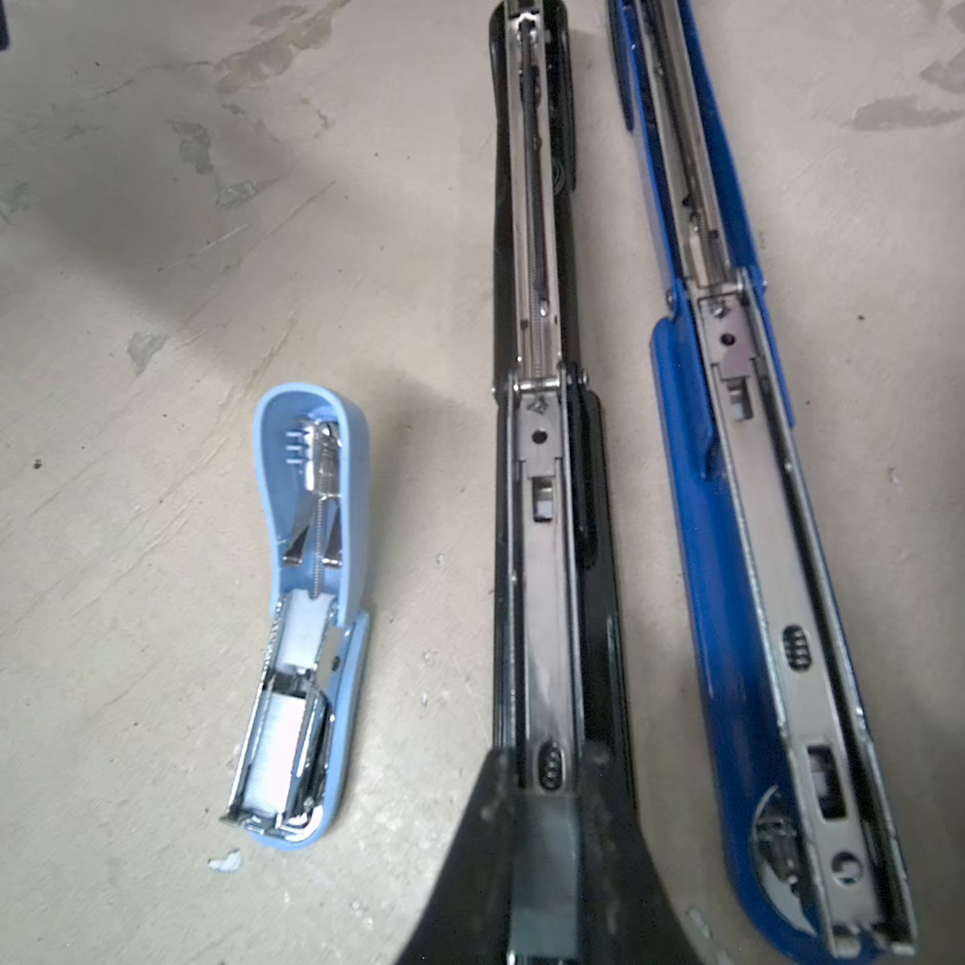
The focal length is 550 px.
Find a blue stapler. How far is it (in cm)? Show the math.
Pixel: (310, 427)
Edge pixels: (285, 847), (322, 387)
Span in the image = √((322 − 285)² + (847 − 387)²) = 461 px
Actual span ≈ 11.0 cm
Distance = focal length × actual span ÷ span in the image = 550 × 11.0 ÷ 461 = 13.1 cm
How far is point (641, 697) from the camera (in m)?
0.14
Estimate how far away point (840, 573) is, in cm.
14.2
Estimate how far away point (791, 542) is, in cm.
12.1
